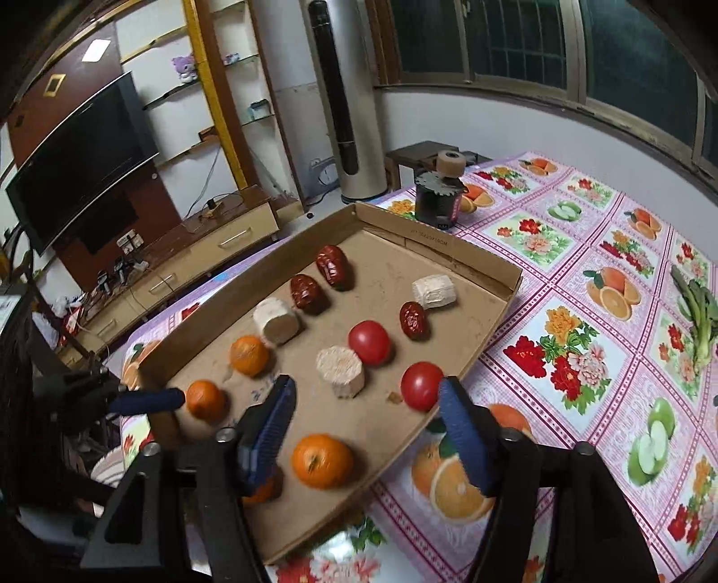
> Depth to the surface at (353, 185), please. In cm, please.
188.1 cm
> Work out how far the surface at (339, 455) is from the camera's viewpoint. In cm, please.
14.3 cm
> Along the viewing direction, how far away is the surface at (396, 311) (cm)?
23.8 cm
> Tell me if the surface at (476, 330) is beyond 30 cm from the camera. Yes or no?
no
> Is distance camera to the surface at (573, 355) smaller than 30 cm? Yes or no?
yes
